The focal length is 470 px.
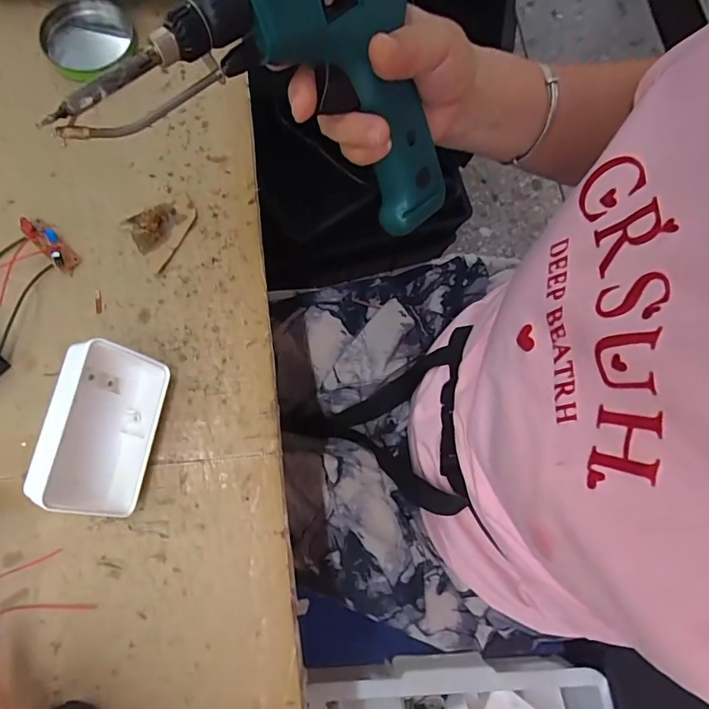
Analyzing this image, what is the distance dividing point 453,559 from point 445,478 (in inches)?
3.19

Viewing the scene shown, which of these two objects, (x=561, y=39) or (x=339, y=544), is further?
(x=561, y=39)

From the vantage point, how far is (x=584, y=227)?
0.265m

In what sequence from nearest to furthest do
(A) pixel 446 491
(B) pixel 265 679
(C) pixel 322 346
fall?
(B) pixel 265 679, (A) pixel 446 491, (C) pixel 322 346

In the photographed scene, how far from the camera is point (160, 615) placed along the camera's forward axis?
0.242m

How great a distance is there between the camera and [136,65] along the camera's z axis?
0.188 metres

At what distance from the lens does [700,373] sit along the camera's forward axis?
192 millimetres

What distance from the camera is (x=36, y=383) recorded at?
0.864 ft

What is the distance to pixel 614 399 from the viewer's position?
223mm

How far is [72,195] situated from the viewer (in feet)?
0.991

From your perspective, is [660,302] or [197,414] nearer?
[660,302]

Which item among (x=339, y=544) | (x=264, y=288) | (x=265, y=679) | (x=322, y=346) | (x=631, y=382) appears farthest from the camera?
(x=322, y=346)

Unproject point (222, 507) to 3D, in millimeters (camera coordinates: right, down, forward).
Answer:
(-80, 92, 264)

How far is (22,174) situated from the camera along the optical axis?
11.81 inches

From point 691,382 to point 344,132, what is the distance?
20.2 centimetres

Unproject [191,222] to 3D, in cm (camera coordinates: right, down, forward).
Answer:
(-11.4, -8.9, 30.9)

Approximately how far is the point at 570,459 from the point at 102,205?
0.320 metres

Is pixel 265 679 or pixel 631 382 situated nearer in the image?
pixel 631 382

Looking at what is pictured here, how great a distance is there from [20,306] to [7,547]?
5.87 inches

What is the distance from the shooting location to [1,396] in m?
0.258

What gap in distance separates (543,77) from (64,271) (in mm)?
333

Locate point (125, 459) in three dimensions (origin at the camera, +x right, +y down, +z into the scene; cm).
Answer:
(-13.5, 6.2, 25.1)

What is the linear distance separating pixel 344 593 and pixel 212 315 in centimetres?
30.7
